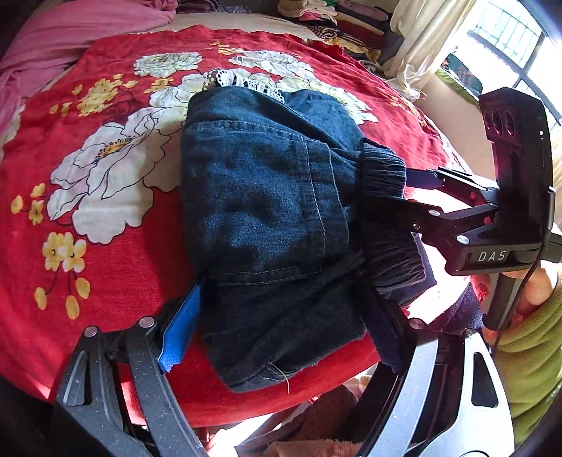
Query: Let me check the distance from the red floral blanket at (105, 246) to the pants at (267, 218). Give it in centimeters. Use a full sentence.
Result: The actual distance between the red floral blanket at (105, 246) and the pants at (267, 218) is close to 10.6 cm.
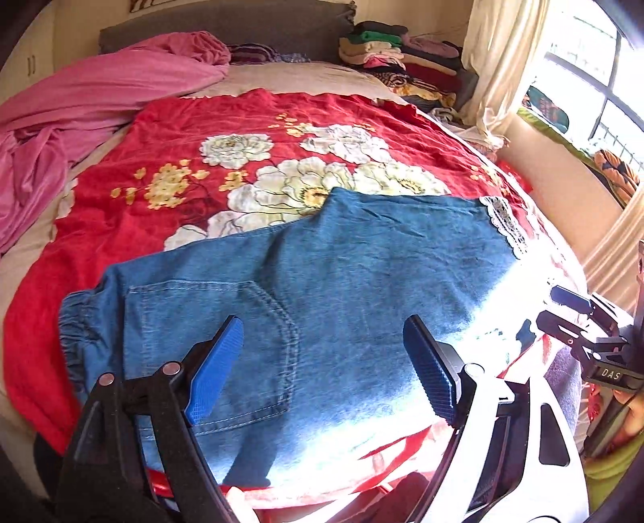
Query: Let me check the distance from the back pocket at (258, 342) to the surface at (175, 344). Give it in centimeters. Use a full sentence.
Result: The actual distance between the back pocket at (258, 342) and the surface at (175, 344) is close to 5.7 cm.
